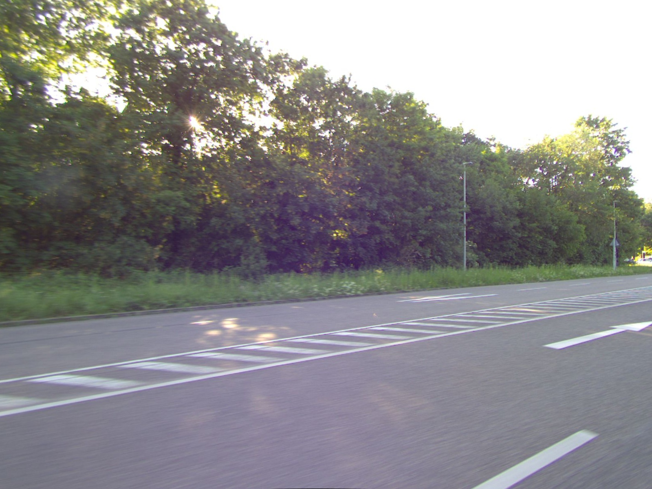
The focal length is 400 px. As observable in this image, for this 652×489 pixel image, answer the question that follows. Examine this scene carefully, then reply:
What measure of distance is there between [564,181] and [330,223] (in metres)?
37.7

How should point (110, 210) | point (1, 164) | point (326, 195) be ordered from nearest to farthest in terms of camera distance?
point (1, 164), point (110, 210), point (326, 195)

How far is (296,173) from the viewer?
21.2m

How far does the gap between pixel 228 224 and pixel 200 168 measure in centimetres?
328

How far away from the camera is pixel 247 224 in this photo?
24982 mm

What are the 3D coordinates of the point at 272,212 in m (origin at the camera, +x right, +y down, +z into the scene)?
(-3.07, -1.77, 22.65)

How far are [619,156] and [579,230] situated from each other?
22.4 meters

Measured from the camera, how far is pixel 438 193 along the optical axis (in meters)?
28.7

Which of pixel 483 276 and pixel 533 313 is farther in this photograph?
pixel 483 276

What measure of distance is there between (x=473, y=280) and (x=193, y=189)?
1605cm

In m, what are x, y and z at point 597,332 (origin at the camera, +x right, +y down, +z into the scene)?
(5.10, 1.59, 7.60)

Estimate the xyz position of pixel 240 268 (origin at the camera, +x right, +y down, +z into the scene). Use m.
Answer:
(-4.30, 1.14, 19.98)

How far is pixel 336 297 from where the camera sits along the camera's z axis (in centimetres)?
1509

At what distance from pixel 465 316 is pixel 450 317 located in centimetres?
50

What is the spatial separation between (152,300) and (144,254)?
250 inches

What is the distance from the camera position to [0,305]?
9971mm

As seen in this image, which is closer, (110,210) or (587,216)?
(110,210)

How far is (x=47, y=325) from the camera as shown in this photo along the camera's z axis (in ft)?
29.4

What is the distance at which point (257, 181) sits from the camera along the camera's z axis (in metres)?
22.7

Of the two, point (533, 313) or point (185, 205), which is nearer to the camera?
point (533, 313)

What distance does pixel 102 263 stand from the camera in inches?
653

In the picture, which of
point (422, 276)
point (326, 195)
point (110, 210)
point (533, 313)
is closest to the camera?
point (533, 313)

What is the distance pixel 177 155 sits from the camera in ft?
76.3
